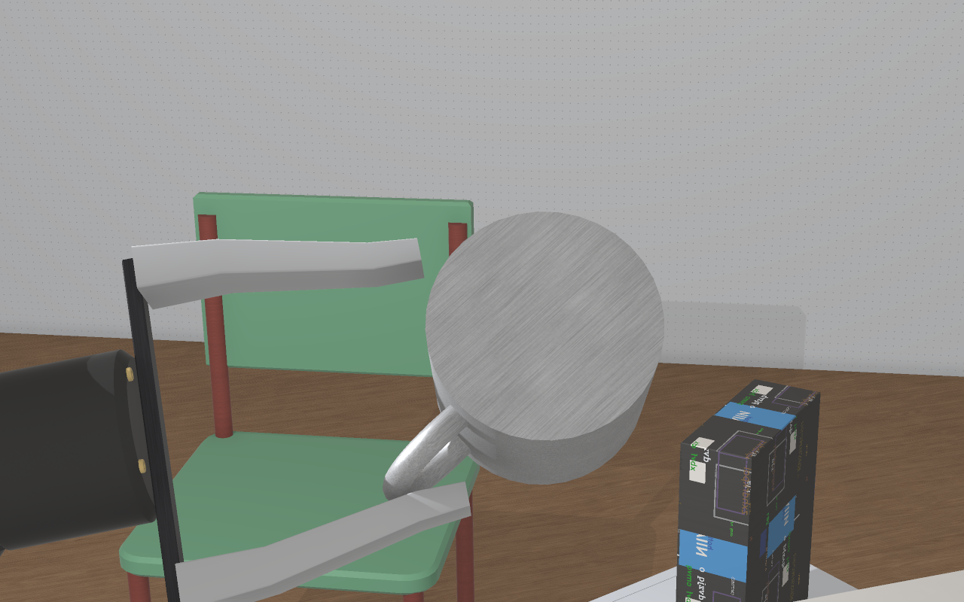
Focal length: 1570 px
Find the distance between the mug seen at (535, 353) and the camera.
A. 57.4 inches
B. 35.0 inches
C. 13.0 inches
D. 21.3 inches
D

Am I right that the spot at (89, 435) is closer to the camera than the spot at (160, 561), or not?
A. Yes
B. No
A

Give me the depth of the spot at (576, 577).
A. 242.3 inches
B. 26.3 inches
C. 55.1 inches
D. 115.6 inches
D

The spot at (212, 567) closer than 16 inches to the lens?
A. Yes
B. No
B

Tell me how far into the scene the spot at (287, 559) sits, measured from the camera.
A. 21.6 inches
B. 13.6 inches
A

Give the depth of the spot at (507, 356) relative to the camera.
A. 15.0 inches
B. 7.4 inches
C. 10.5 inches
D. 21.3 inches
D

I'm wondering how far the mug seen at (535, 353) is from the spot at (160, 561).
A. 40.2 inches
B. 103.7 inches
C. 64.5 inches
C

